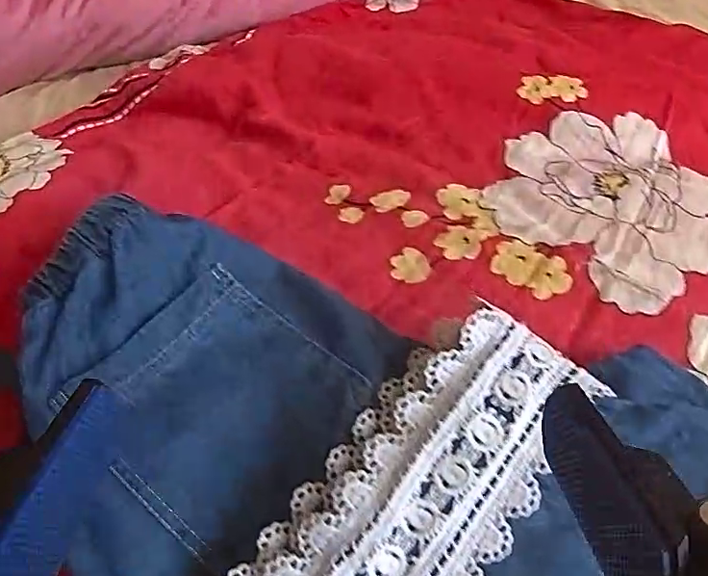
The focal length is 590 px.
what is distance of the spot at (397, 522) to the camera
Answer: Approx. 19.1 centimeters
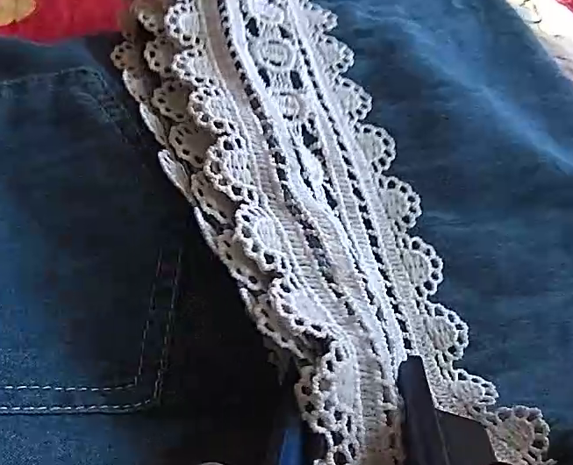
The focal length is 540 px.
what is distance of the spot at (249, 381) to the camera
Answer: Approx. 11.9 centimeters
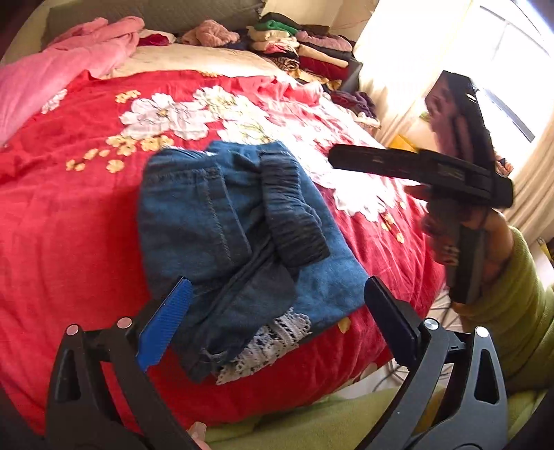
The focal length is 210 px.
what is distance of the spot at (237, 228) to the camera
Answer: Approx. 13.8 centimeters
